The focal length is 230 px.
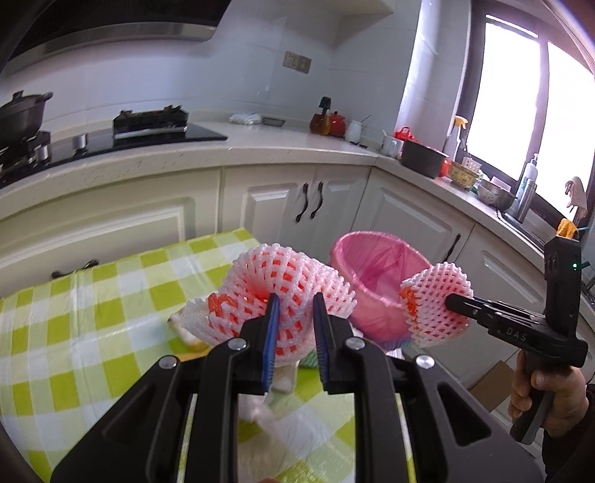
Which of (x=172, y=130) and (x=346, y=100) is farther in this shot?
(x=346, y=100)

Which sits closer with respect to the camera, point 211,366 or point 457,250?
point 211,366

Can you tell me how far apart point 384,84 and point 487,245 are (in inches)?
33.77

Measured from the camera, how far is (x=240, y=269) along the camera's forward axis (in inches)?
5.42

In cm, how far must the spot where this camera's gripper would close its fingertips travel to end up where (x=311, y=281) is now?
1.7

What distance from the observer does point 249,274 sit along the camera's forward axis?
0.438ft

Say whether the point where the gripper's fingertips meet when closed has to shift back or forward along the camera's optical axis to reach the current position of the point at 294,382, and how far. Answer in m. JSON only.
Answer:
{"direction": "forward", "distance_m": 0.103}

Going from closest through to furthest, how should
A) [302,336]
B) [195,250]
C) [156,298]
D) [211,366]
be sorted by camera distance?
1. [211,366]
2. [302,336]
3. [156,298]
4. [195,250]

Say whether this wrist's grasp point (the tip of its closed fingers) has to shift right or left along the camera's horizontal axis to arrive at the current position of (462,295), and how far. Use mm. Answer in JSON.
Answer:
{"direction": "right", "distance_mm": 181}

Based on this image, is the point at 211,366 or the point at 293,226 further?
the point at 293,226

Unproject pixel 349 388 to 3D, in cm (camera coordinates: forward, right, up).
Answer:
(6.5, 1.8, -4.8)

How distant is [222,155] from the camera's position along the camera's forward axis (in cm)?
41.1

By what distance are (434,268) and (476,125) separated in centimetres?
138.5

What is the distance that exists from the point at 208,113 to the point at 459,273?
3.435ft

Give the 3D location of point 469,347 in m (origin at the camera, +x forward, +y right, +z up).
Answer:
(0.648, 0.686, -0.406)

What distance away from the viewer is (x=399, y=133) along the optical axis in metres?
0.91

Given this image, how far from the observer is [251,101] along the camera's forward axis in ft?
3.06

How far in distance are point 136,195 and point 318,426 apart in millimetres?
480

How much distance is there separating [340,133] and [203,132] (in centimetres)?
75.3

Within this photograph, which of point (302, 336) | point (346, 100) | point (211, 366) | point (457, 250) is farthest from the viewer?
point (346, 100)

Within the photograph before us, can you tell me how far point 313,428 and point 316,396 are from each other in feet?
0.15

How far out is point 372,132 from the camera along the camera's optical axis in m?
0.98

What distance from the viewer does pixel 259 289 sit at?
0.13 m

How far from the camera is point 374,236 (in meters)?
0.52

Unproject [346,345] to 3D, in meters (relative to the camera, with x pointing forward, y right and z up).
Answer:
(0.075, 0.018, -0.036)

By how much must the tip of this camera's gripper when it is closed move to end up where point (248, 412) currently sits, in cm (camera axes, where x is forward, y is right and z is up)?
(6.4, -5.1, -14.5)

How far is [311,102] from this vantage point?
1.14 metres
